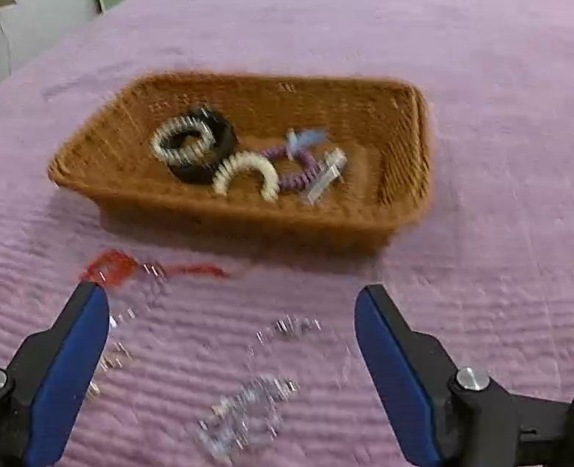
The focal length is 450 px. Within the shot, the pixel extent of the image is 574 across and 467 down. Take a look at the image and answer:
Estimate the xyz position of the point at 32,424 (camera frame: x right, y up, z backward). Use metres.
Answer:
(-0.043, -0.036, -0.066)

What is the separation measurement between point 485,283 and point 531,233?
7.4 cm

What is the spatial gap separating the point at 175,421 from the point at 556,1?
3.829ft

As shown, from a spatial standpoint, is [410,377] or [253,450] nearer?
[410,377]

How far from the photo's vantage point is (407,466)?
0.216m

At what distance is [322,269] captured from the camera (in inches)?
12.73

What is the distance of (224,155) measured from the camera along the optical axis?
36.1 cm

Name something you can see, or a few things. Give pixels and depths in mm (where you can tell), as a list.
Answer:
- wicker basket (119,185): 307 mm
- black-and-white bracelet (196,141)
- bed (566,126): 446 mm

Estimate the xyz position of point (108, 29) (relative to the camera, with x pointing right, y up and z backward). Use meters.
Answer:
(-0.364, 0.418, -0.811)

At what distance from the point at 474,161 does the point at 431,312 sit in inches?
7.42

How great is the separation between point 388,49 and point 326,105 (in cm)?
28.1

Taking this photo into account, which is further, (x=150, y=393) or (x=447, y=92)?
(x=447, y=92)

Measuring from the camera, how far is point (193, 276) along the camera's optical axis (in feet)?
1.058

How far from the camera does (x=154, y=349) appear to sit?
0.277m

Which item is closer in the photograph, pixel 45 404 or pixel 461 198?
pixel 45 404

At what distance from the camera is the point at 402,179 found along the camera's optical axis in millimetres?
344

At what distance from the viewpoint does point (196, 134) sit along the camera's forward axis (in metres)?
0.380

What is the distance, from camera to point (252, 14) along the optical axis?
2.568 feet
